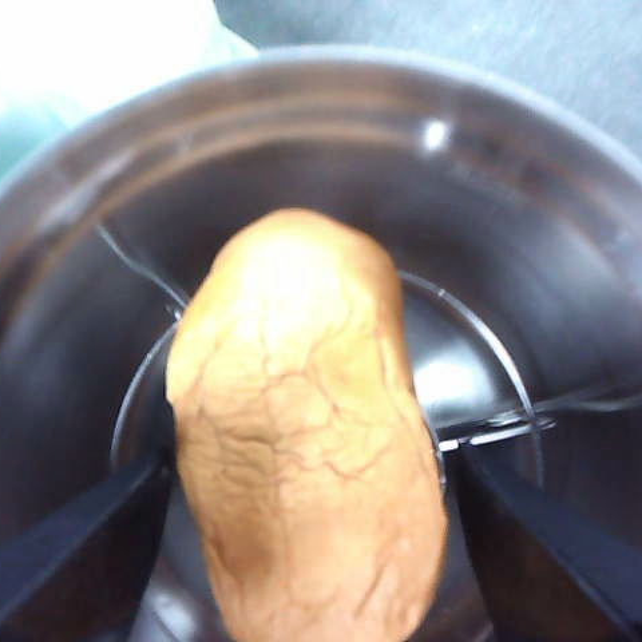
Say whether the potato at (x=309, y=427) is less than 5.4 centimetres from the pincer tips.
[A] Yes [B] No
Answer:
[A] Yes
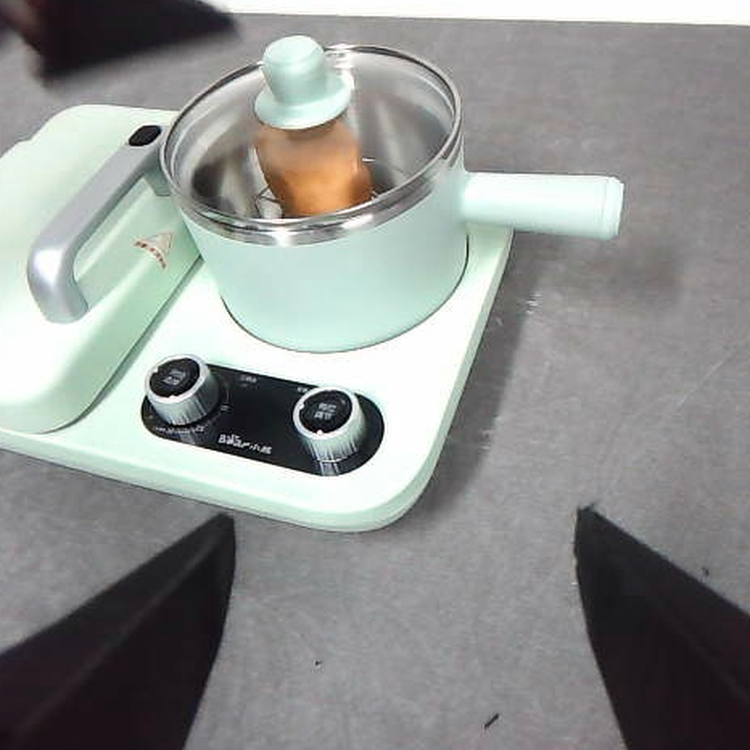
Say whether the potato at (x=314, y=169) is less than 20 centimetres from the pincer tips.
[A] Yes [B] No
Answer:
[B] No
